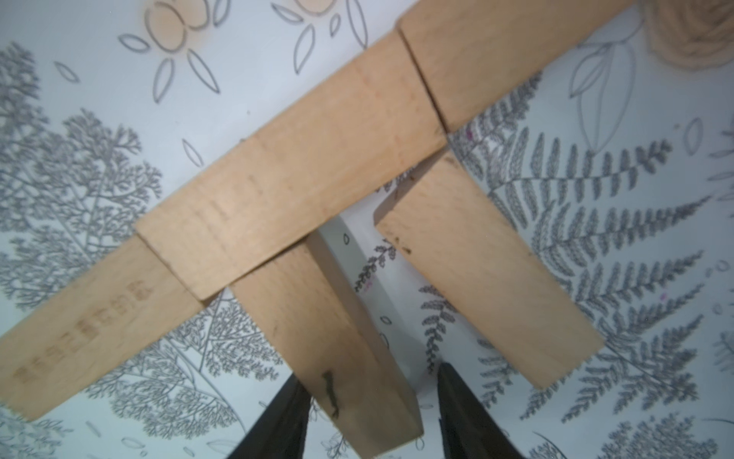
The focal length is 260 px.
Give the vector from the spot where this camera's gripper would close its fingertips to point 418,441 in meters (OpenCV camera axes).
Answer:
(0.020, 0.032, 0.014)

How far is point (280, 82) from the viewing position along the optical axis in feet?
0.222

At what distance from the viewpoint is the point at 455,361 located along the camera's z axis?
0.097 m

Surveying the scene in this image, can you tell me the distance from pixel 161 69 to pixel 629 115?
12.7cm

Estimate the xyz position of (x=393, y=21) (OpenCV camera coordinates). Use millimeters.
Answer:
(6, -49, 64)

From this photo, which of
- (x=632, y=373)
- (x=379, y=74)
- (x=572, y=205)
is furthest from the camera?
(x=632, y=373)

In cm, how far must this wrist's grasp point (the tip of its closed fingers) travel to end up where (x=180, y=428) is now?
8.2

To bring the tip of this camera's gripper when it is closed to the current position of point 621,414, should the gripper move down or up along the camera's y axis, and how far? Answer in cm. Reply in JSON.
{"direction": "down", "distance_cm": 2.1}

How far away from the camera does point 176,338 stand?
0.297ft

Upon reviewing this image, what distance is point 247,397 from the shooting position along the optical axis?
9.9 cm

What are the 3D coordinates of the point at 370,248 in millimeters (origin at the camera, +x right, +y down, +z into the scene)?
(0, 5, 82)

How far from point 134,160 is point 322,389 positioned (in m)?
0.084

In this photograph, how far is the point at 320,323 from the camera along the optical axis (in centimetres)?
7.4

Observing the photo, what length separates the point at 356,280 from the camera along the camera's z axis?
0.086 metres

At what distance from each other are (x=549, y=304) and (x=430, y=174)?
0.163 feet

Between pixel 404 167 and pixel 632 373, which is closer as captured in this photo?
pixel 404 167

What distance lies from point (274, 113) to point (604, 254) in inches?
4.37

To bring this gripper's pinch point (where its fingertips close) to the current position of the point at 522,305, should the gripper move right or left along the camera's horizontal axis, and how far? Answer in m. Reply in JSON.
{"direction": "right", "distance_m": 0.042}

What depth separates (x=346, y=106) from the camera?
0.187ft

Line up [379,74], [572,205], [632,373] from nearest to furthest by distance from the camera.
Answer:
1. [379,74]
2. [572,205]
3. [632,373]

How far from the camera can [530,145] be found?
7.4 cm

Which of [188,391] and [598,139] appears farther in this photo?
[188,391]

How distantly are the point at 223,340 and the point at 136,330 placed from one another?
1.00 inches

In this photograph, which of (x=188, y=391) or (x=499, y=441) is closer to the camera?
(x=499, y=441)

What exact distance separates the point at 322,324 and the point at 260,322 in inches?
0.70

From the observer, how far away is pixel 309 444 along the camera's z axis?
108 millimetres

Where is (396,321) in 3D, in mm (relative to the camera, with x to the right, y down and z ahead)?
(9, 30, 91)
